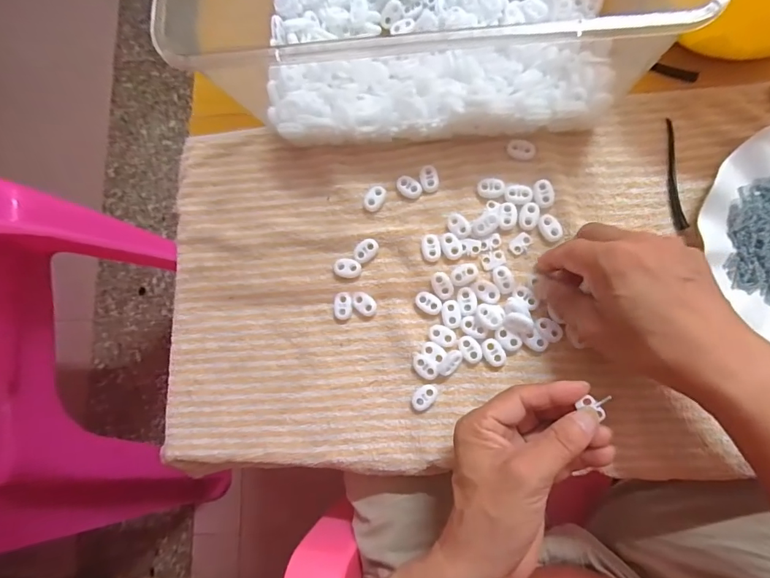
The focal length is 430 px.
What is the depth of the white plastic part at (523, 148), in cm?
35.0
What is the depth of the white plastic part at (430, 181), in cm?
35.9
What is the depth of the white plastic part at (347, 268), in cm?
35.7
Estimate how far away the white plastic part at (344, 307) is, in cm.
35.3
